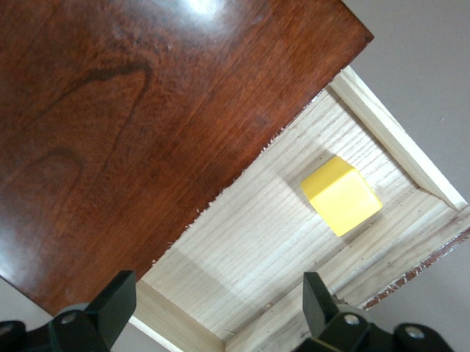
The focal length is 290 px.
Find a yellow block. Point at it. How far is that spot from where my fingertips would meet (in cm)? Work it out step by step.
Where the fingertips would meet: at (219, 286), depth ~ 16.4 cm
Yellow block: at (336, 190), depth ~ 25.1 cm
Ahead = object depth - fingertip depth = 25.1 - 16.4 = 8.7 cm
Right of the fingertips ~ 9.8 cm
Down from the fingertips ~ -5.2 cm
Straight-line distance = sqrt(ahead**2 + right**2 + down**2) = sqrt(8.7**2 + 9.8**2 + (-5.2)**2) = 14.1 cm
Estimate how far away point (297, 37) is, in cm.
18.5
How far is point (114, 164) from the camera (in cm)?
21.6
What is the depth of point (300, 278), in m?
0.336
